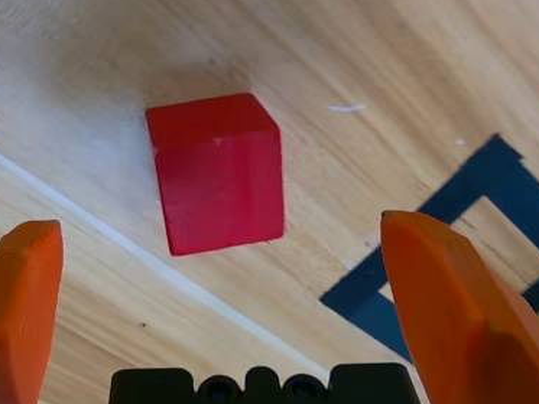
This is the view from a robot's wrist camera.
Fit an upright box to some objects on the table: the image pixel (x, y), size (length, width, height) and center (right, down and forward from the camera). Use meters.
red cube: [218, 163]; [0.041, 0.039, 0.042]; [-0.020, -0.012, 0.198] m

